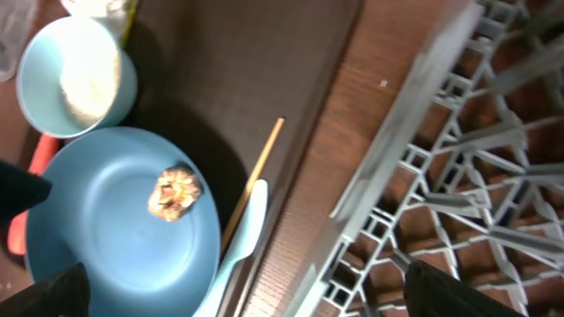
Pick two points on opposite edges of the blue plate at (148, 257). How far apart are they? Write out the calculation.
Real size ≈ 19.7 cm
Opposite edges: (56, 154), (193, 314)
Apparent size = √((193 − 56)² + (314 − 154)²) = 211 px
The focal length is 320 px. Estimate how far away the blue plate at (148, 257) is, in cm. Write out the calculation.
Depth = focal length × real size ÷ apparent size = 320 × 19.7 ÷ 211 = 29.9 cm
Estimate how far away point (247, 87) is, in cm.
31.2
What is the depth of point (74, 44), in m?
0.334
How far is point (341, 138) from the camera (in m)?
0.292
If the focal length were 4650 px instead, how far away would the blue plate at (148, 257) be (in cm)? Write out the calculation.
Depth = focal length × real size ÷ apparent size = 4650 × 19.7 ÷ 211 = 434.1 cm
